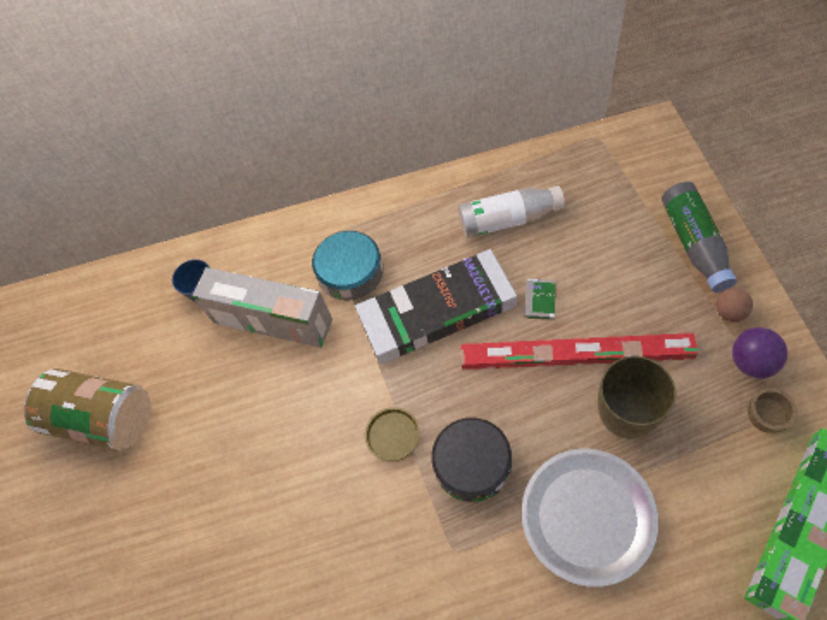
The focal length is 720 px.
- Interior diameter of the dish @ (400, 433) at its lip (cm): 6 centimeters
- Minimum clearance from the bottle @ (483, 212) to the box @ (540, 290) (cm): 7 centimeters
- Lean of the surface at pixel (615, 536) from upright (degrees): 90 deg
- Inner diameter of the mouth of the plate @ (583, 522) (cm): 13 centimeters
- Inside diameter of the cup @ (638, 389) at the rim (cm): 7 centimeters
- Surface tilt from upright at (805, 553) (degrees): 90 deg
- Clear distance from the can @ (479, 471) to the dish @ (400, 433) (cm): 2 centimeters
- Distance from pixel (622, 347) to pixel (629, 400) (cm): 6 centimeters
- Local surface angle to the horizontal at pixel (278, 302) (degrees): 0 deg
